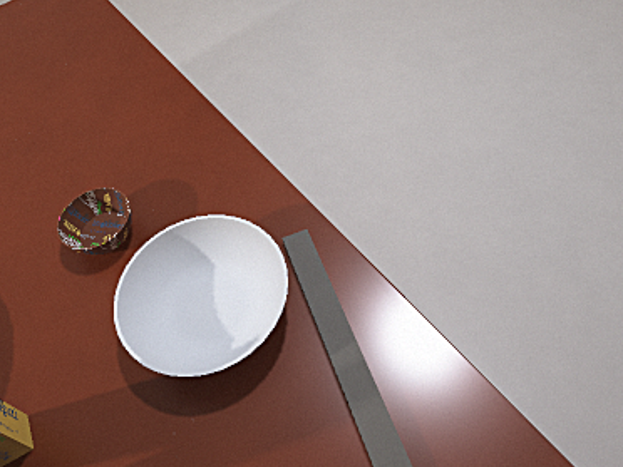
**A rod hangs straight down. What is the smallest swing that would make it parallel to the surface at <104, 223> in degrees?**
89

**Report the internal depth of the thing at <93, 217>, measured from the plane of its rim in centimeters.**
2.8

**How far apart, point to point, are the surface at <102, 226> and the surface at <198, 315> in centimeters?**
16.2

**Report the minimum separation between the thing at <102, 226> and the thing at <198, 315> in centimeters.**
4.3

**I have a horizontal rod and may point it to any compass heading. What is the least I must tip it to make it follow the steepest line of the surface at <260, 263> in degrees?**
45

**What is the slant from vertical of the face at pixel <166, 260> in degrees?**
43

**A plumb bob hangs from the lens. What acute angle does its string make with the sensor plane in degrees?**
56

